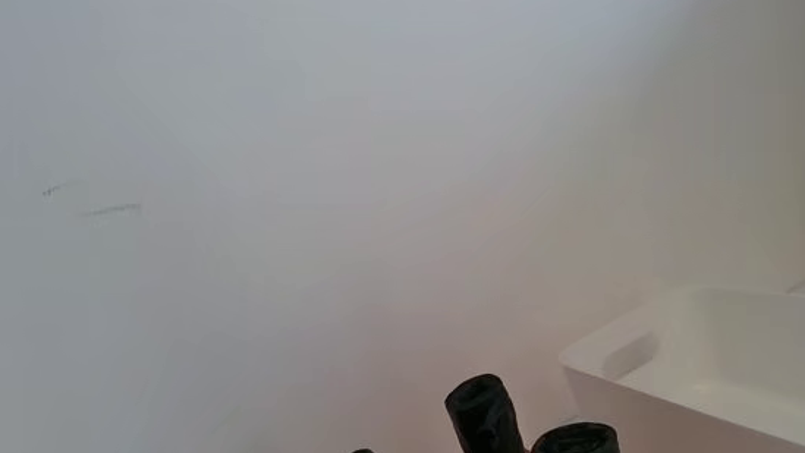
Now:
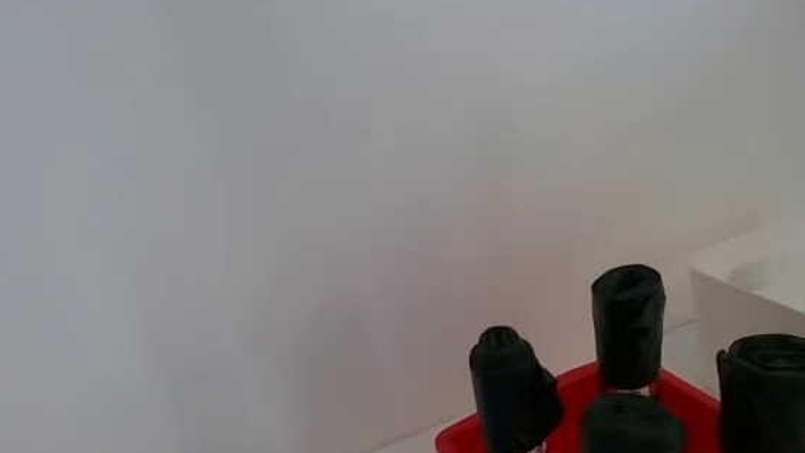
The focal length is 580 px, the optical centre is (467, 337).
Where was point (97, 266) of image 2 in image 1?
[17, 448]
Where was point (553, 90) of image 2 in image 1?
[413, 232]
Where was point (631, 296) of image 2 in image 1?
[476, 404]
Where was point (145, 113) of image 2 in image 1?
[51, 315]
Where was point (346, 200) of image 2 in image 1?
[240, 354]
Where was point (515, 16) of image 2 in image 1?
[366, 182]
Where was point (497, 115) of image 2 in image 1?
[366, 261]
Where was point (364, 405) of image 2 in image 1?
out of view
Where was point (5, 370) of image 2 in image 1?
out of view
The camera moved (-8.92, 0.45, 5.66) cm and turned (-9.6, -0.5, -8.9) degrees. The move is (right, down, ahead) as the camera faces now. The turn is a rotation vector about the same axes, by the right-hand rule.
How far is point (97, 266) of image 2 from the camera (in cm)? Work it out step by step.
Match in image 1: (17, 448)
Lens distortion: small
Corrected for the turn = (17, 448) rotated by (9.6, 0.5, 8.9) degrees = (24, 280)
Shift in x = 24 - 97 = -73 px
Pixels from centre = 24 - 467 = -443 px
Depth = (focal length · move right - pixels from centre · move ahead) / shift = (580 · (-8.92) - (-443) · 5.66) / (-73) = (-5173.6 - (-2507.38)) / (-73) = -2666.22 / (-73) = 36.5 cm
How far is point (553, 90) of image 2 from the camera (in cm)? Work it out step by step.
Match in image 1: (413, 232)
Lens distortion: small
Corrected for the turn = (413, 232) rotated by (9.6, 0.5, 8.9) degrees = (441, 121)
Shift in x = 441 - 553 = -112 px
Pixels from centre = 441 - 467 = -26 px
Depth = (focal length · move right - pixels from centre · move ahead) / shift = (580 · (-8.92) - (-26) · 5.66) / (-112) = (-5173.6 - (-147.16)) / (-112) = -5026.44 / (-112) = 44.9 cm
